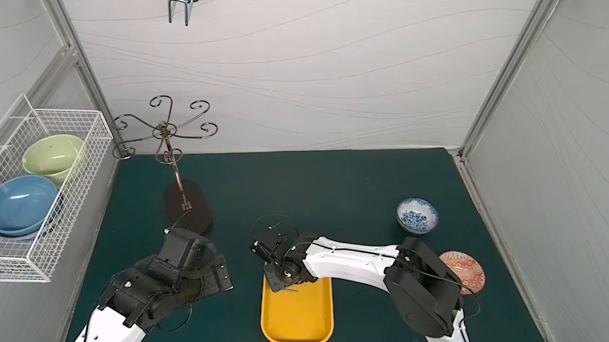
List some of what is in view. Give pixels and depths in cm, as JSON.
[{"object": "bronze hook stand", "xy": [188, 207], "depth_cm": 107.2}, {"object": "blue white patterned bowl", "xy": [418, 216], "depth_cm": 105.8}]
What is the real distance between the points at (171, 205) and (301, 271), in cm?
55.4
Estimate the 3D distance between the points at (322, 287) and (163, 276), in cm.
48.9
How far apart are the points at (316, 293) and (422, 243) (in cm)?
42.5
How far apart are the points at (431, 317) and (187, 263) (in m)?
0.371
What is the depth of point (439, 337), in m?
0.523
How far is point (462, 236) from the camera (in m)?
1.034
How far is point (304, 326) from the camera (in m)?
0.858
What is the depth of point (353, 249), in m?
0.611
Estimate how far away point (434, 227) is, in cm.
99.4
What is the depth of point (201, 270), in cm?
66.4
